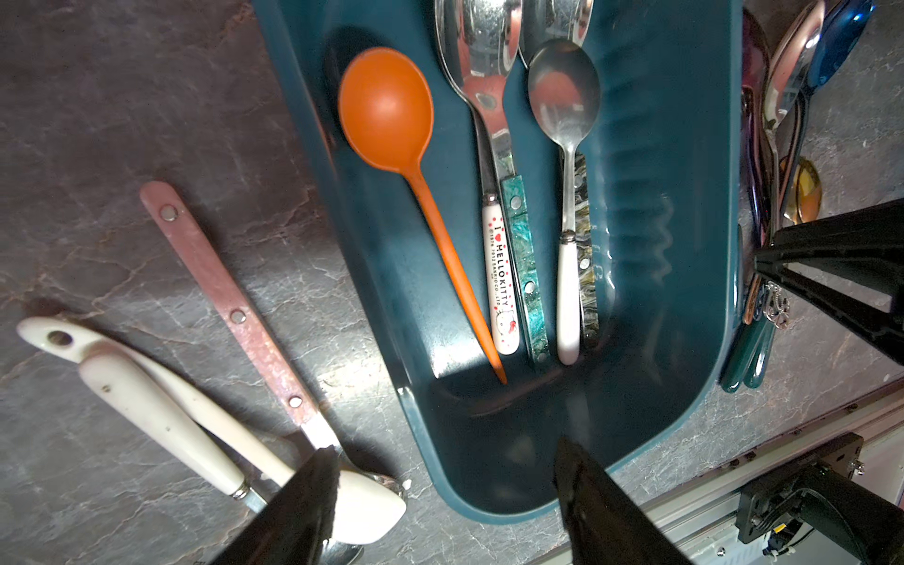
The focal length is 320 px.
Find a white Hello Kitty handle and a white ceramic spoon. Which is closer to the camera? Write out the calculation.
White Hello Kitty handle: at (501, 274), depth ≈ 17.2 cm
White ceramic spoon: at (160, 391), depth ≈ 13.6 cm
Compare the depths: 13.6 < 17.2
Answer: white ceramic spoon
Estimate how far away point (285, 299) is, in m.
0.15
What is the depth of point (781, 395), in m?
0.32
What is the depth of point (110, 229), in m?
0.13
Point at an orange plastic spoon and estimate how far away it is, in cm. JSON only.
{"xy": [391, 113], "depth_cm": 13.4}
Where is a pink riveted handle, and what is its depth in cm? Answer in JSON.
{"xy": [230, 302], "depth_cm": 13.6}
